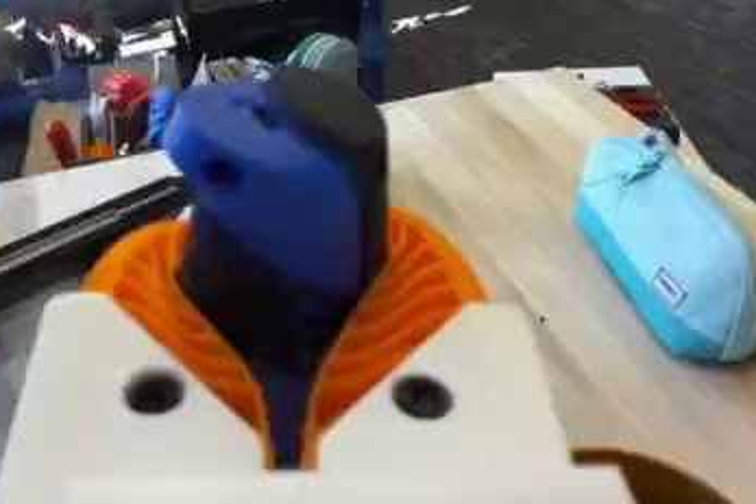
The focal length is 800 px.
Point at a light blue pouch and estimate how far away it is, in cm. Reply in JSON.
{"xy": [674, 252], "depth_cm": 62.5}
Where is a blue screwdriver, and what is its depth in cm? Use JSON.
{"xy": [275, 193], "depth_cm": 13.9}
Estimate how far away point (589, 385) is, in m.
0.609
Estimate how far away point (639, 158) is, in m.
0.702
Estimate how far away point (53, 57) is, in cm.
285.5
